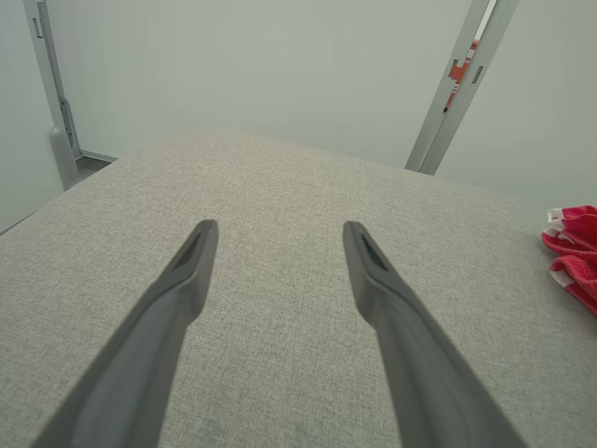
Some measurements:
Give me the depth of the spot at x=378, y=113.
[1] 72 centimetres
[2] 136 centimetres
1
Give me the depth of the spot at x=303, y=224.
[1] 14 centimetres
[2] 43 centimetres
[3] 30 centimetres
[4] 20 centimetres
3
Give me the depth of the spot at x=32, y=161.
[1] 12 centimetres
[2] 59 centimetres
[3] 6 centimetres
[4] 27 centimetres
2
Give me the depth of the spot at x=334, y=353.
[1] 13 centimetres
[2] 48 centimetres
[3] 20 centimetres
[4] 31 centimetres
3
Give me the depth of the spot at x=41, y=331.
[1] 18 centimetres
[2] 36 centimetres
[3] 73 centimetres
1
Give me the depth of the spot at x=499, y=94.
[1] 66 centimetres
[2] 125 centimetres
1
